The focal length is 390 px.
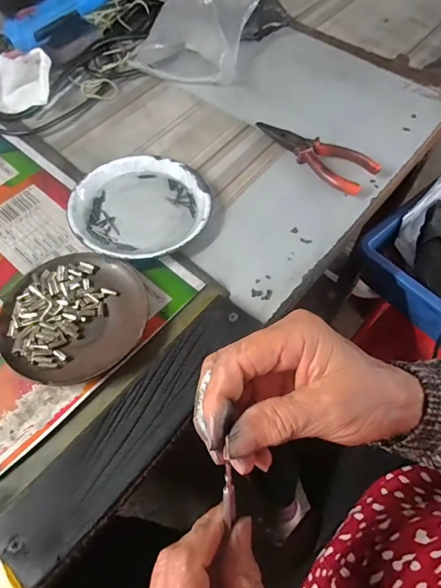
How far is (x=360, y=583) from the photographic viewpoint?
0.288 metres

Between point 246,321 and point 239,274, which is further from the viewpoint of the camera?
point 239,274

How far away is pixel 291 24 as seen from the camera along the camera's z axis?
57.2cm

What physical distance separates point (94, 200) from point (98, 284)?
106mm

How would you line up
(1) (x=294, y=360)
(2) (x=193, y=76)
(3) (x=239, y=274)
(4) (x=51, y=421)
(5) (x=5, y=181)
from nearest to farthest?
1. (1) (x=294, y=360)
2. (4) (x=51, y=421)
3. (3) (x=239, y=274)
4. (5) (x=5, y=181)
5. (2) (x=193, y=76)

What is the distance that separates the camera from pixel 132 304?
32.8 cm

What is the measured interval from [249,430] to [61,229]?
29.1 cm

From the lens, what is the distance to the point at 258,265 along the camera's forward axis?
368 mm

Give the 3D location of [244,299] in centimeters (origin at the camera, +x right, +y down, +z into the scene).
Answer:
(2.2, 0.4, 34.9)

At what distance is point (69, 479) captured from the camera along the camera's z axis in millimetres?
265

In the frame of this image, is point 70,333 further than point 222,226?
No

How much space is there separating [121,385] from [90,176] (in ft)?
0.733

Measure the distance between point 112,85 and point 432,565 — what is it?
22.62 inches

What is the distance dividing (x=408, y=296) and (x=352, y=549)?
288mm

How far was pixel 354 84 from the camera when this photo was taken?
1.702ft

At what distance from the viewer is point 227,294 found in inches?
13.77

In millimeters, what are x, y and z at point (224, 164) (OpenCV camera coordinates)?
(5, -145, 433)

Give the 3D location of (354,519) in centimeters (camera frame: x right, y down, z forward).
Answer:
(12.0, 20.2, 34.8)

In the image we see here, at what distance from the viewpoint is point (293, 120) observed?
1.549 ft

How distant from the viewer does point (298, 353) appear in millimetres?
195

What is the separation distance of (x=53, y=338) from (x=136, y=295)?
0.072 m

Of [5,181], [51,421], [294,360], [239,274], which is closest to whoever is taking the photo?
[294,360]

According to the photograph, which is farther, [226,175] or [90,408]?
[226,175]
